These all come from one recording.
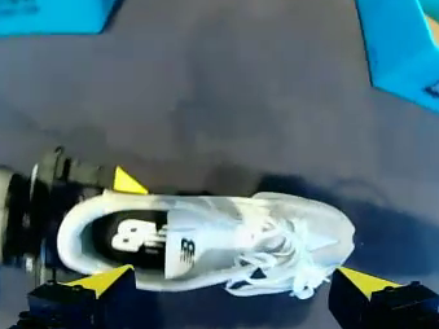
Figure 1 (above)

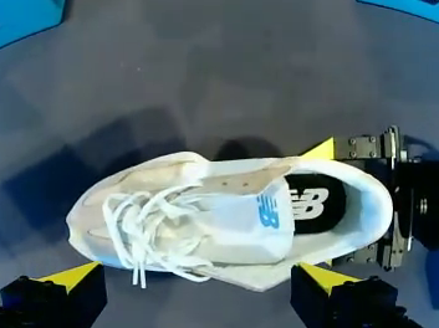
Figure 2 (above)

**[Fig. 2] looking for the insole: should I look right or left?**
right

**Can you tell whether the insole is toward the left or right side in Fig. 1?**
left

